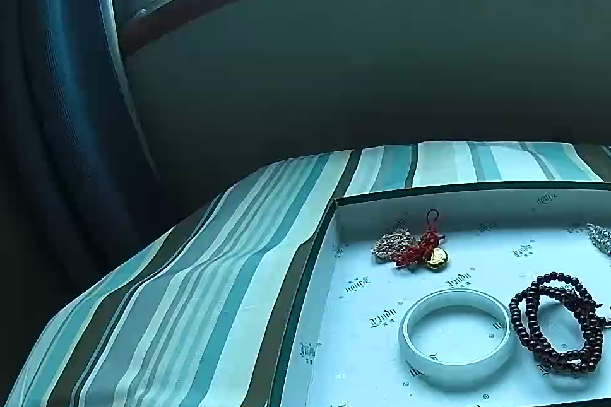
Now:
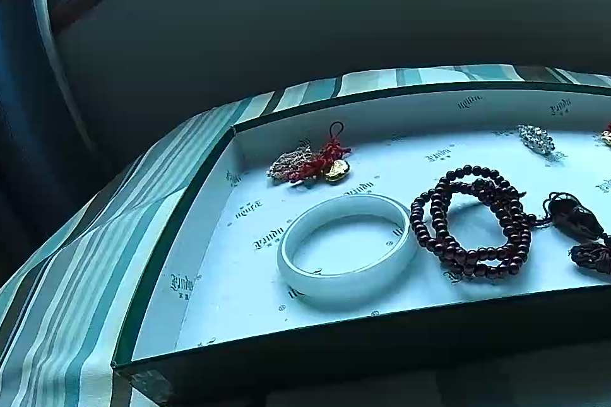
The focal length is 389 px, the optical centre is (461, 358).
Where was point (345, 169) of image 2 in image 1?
[444, 258]
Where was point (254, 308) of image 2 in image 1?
[379, 382]
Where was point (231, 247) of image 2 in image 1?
[347, 320]
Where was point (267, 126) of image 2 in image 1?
[367, 204]
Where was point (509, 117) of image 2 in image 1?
[579, 214]
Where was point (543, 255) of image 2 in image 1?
out of view
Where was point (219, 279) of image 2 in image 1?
[340, 349]
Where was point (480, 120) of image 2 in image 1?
[554, 215]
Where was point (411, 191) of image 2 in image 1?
[504, 287]
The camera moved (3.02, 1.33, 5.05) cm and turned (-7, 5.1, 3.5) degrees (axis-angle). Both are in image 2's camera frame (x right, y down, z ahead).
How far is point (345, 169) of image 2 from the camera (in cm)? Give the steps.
Match in image 1: (444, 258)
Lens distortion: too large to triangulate
Depth ≈ 21.1 cm
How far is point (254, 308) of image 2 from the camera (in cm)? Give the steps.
Match in image 1: (379, 382)
Lens distortion: too large to triangulate
Depth ≈ 15.9 cm
